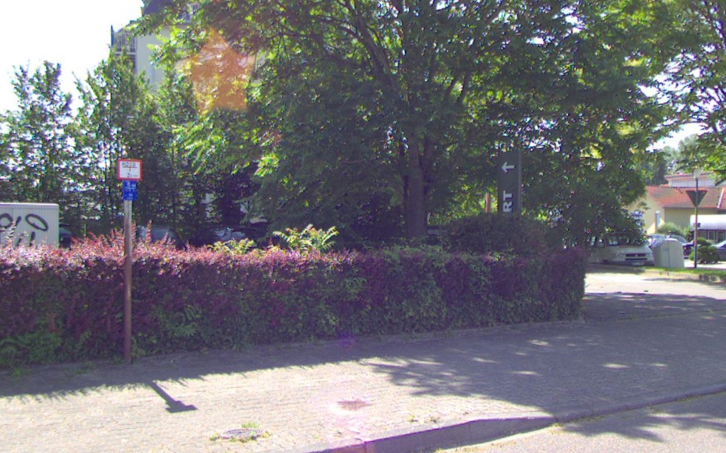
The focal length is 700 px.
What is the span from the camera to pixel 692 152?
74.2ft

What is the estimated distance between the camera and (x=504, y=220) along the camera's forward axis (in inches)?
471

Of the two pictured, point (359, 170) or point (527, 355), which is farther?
point (359, 170)

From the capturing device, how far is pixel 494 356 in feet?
27.4

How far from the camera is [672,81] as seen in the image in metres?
22.1

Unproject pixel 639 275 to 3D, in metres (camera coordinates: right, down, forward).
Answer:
(8.61, 1.50, 22.67)

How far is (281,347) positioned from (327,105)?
6.49 m

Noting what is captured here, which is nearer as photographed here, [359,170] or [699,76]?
[359,170]

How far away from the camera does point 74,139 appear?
28240mm

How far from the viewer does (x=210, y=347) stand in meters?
7.74

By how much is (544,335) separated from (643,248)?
73.2 feet

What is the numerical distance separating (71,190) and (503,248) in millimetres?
21831

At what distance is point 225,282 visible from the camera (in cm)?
785

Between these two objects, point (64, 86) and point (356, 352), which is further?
point (64, 86)

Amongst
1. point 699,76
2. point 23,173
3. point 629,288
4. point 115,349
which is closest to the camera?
point 115,349

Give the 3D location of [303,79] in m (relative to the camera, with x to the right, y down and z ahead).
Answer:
(-1.16, -2.69, 13.24)

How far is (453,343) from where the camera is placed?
9053 millimetres

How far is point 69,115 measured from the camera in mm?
28287

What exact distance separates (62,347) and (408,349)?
401cm

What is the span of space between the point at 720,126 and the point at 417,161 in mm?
11380

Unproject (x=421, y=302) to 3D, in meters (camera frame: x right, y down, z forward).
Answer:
(0.79, 1.01, 9.73)

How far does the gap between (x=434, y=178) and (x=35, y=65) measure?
69.6 ft

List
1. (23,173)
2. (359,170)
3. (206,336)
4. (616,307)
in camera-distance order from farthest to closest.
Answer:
(23,173), (359,170), (616,307), (206,336)
